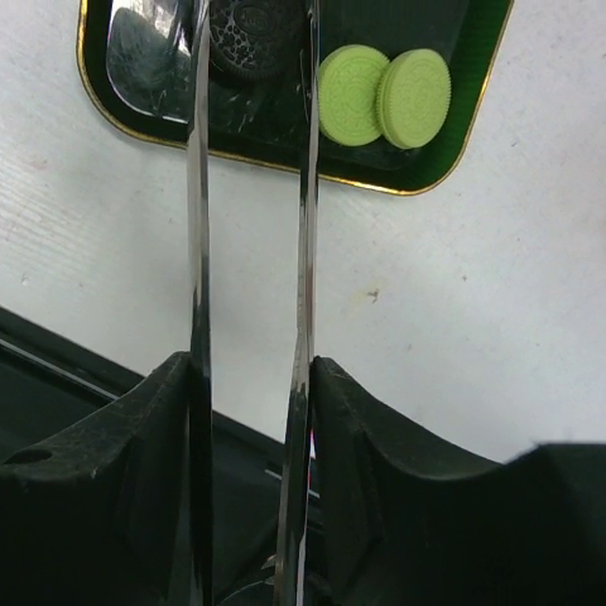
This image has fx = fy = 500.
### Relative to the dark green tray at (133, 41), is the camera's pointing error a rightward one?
yes

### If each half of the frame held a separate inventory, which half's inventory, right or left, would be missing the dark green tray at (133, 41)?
right

